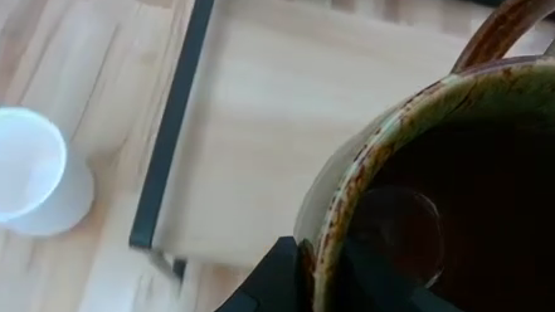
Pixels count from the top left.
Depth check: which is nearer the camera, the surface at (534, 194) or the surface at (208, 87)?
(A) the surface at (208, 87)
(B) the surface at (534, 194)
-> (B) the surface at (534, 194)
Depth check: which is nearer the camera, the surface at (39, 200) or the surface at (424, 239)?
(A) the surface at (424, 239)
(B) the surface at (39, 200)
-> (A) the surface at (424, 239)
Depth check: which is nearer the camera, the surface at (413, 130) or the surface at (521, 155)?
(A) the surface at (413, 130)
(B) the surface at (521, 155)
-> (A) the surface at (413, 130)
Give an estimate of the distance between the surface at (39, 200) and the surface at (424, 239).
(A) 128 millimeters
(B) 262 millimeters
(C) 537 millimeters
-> (B) 262 millimeters
